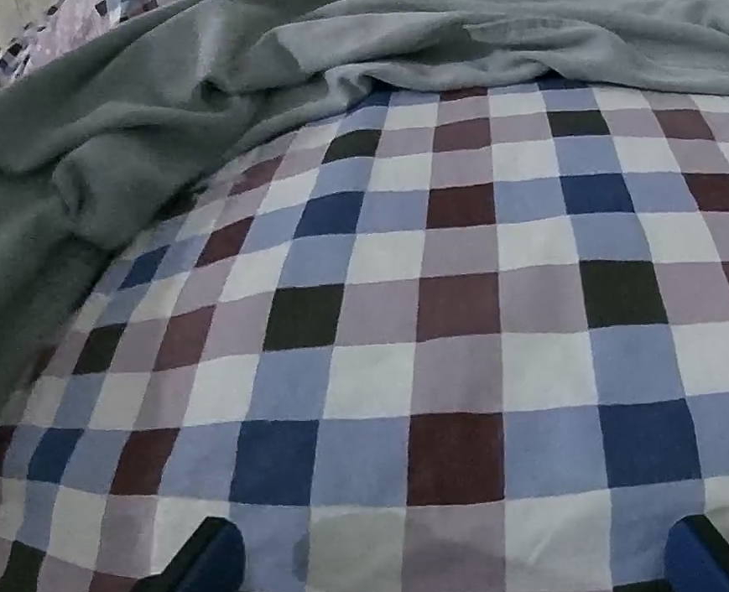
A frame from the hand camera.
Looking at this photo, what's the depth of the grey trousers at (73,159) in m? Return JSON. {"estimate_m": 0.213}
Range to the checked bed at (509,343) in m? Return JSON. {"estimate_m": 0.137}
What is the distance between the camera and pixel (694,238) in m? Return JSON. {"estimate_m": 0.142}
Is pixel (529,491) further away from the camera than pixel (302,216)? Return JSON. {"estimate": false}
